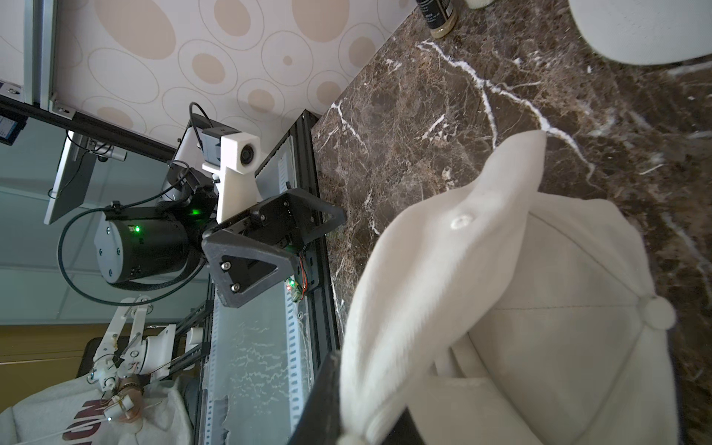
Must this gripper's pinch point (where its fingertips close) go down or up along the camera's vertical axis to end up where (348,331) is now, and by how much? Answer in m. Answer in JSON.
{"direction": "up", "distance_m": 0.020}

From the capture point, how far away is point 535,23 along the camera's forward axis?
0.904ft

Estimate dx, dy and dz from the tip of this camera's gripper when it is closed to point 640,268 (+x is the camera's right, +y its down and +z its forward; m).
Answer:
(0.186, -0.022, 0.067)

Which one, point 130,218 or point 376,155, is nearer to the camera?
point 130,218

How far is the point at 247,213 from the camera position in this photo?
10.93 inches

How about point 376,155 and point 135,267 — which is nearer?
point 135,267

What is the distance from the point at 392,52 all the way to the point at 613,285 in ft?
1.398

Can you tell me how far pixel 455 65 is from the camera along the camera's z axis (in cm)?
33.7

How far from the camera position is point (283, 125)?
645 mm

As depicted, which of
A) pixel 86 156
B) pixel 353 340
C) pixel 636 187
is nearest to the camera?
pixel 353 340

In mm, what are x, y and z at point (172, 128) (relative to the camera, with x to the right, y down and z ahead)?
(-430, -203, 587)

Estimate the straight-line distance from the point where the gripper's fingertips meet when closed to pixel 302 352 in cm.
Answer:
36.7

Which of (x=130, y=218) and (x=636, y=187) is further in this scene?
(x=130, y=218)

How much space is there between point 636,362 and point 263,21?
62.4cm

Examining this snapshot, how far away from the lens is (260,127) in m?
0.634

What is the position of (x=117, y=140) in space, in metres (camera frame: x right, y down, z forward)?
(-0.529, -0.167, 0.553)

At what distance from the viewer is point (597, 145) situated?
21.5 centimetres

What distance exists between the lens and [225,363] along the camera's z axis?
0.605 metres

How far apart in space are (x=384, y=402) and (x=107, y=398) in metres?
1.116

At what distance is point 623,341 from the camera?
164mm

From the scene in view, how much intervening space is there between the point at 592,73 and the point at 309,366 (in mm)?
478

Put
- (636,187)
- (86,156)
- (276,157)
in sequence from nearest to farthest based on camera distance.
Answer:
1. (636,187)
2. (276,157)
3. (86,156)

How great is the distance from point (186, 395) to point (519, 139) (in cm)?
108.9

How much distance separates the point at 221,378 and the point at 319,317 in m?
0.389

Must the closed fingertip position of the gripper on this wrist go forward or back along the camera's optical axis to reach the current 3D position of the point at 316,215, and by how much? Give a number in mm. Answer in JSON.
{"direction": "forward", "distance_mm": 210}

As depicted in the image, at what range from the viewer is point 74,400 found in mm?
738

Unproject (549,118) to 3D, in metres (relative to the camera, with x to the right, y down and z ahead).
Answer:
(0.192, -0.094, 0.245)
